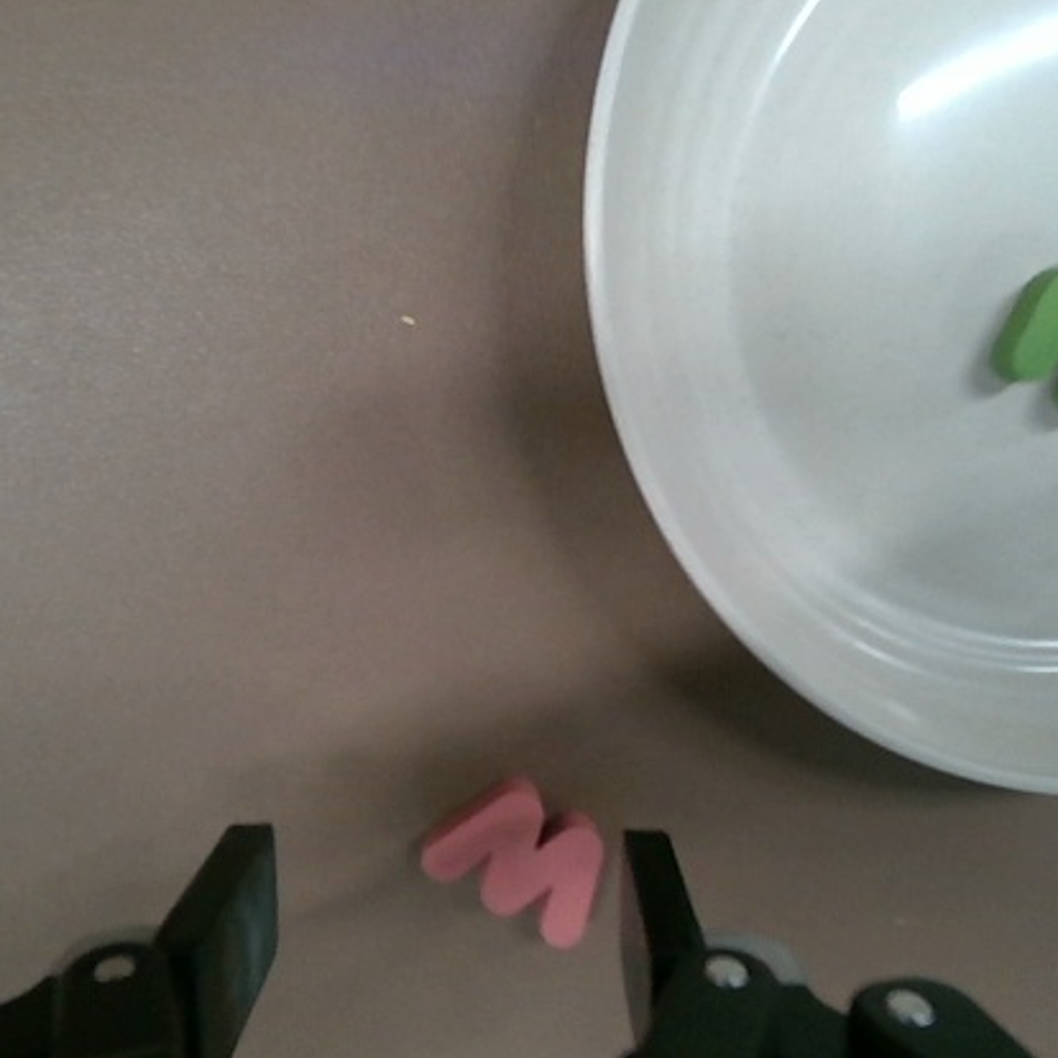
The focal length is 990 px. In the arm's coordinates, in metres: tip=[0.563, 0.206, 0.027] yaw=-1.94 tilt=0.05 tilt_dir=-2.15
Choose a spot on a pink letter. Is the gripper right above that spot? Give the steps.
Pink letter: pixel (517, 859)
Spot straight below the gripper: (453, 814)
Gap right in the image ≈ 0.012 m
Gap up in the image ≈ -0.009 m
Image right, in the arm's axes = (cos(yaw), sin(yaw)) = (cos(-1.94), sin(-1.94)) = (-0.361, -0.933)
Image up, in the arm's axes = (-sin(yaw), cos(yaw)) = (0.933, -0.361)
Move = gap right × image right + gap up × image up = 0.012 × (-0.361, -0.933) + (-0.009) × (0.933, -0.361) = (-0.013, -0.008) m
Target = tip + move = (0.563, 0.206) + (-0.013, -0.008) = (0.550, 0.198) m
Length of the move = √((-0.013)² + (-0.008)²) = 0.015 m
Lined up (within 0.02 m)? 0.015 < 0.02, so yes
